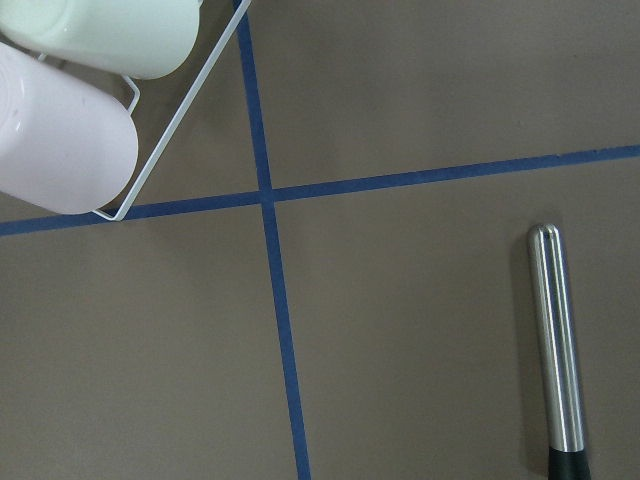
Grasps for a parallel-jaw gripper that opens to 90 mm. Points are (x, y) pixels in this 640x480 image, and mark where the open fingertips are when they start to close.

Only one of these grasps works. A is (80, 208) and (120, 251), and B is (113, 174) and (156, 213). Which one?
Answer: B

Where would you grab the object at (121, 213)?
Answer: [[142, 142], [172, 163]]

